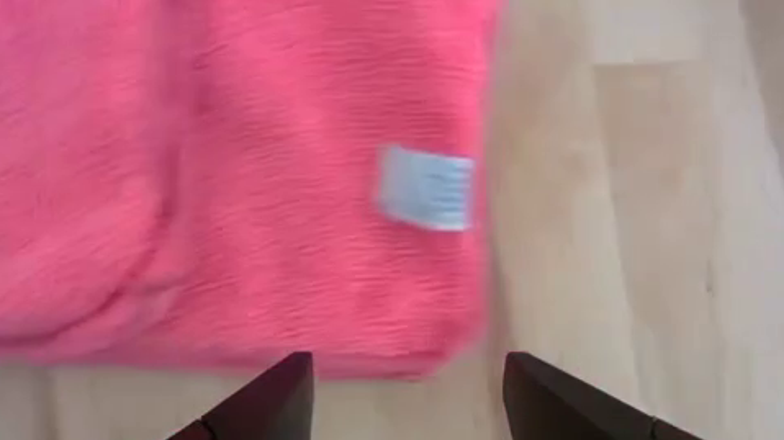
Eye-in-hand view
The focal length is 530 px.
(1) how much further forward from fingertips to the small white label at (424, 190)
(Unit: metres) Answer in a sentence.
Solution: Ignoring sideways offset, the small white label at (424, 190) is ahead of the fingertips along the tool axis by 0.054 metres.
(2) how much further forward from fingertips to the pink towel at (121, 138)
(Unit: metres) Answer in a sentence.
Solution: Ignoring sideways offset, the pink towel at (121, 138) is ahead of the fingertips along the tool axis by 0.048 metres.
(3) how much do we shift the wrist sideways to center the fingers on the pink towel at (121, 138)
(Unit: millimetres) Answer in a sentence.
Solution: For the fingers to line up with the pink towel at (121, 138), the hand should shift 75 millimetres left.
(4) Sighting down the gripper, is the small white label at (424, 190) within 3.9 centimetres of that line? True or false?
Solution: true
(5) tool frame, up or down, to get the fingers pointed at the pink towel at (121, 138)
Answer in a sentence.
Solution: In gripper coordinates, the vertical direction toward the pink towel at (121, 138) is up.
